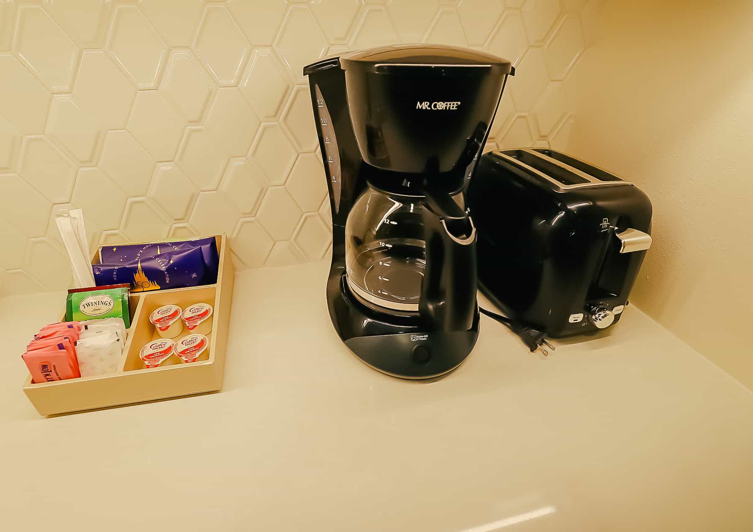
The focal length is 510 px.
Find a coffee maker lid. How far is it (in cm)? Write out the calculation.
Pixel: (425, 61)
Endpoints: (339, 58), (513, 67)
Apparent size = √((513 − 339)² + (67 − 58)²) = 174 px
Real size ≈ 14.6 cm
Distance = focal length × real size / apparent size = 510 × 14.6 / 174 = 42.8 cm
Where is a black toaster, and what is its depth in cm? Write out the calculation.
Pixel: (557, 239)
Endpoints: (488, 153), (619, 318)
Apparent size = √((619 − 488)² + (318 − 153)²) = 211 px
Real size ≈ 23.3 cm
Distance = focal length × real size / apparent size = 510 × 23.3 / 211 = 56.3 cm
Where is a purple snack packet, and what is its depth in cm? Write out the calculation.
Pixel: (160, 248)
Endpoints: (100, 251), (219, 256)
Apparent size = √((219 − 100)² + (256 − 251)²) = 119 px
Real size ≈ 14.5 cm
Distance = focal length × real size / apparent size = 510 × 14.5 / 119 = 62.1 cm
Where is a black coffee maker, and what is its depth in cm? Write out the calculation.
Pixel: (405, 198)
Endpoints: (403, 377), (405, 47)
Apparent size = √((405 − 403)² + (377 − 47)²) = 330 px
Real size ≈ 31.2 cm
Distance = focal length × real size / apparent size = 510 × 31.2 / 330 = 48.2 cm
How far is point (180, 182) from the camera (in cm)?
63.8
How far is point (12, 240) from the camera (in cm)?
62.2
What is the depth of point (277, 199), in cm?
68.1
